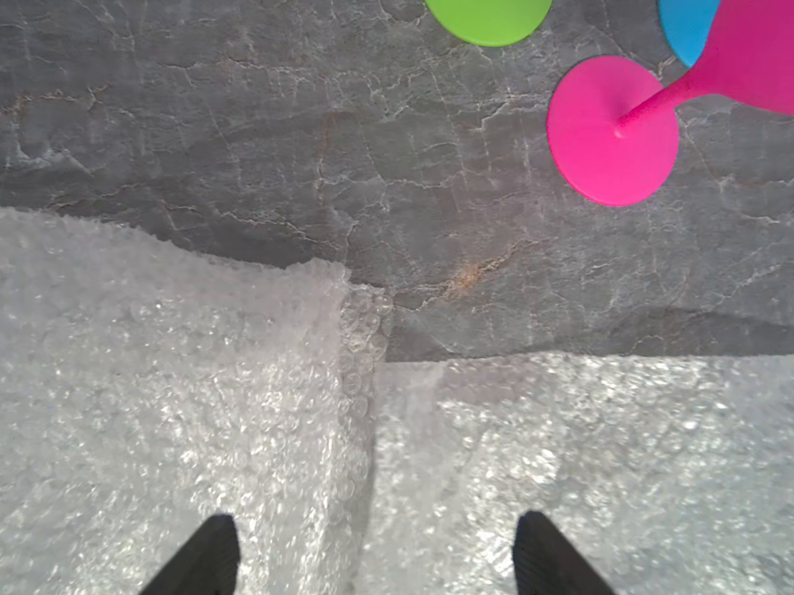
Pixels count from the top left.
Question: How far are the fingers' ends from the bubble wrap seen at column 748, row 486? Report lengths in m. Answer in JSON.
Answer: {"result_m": 0.252}

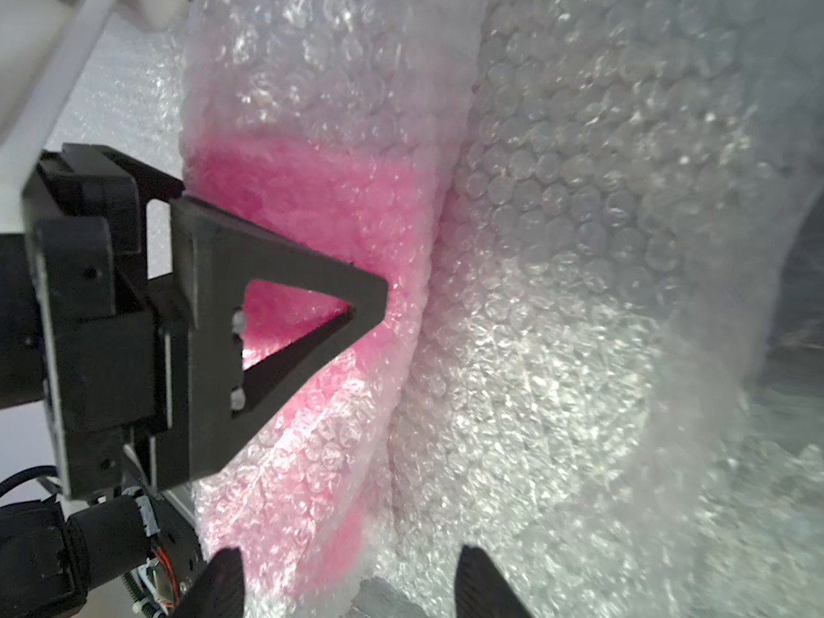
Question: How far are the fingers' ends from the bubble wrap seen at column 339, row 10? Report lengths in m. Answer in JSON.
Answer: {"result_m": 0.127}

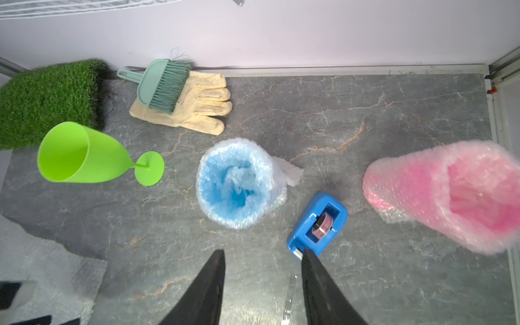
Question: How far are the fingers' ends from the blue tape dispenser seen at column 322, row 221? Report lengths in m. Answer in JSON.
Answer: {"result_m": 0.229}

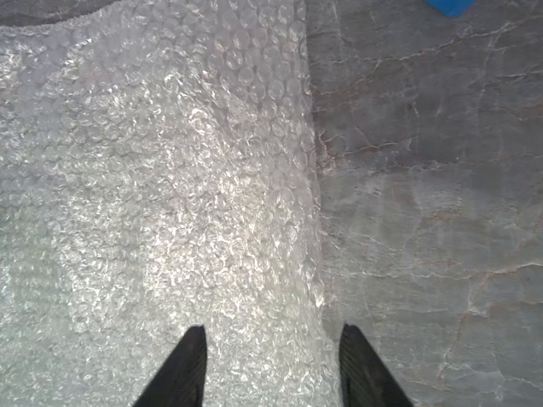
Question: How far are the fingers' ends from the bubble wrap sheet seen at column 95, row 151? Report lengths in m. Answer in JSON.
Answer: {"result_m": 0.170}

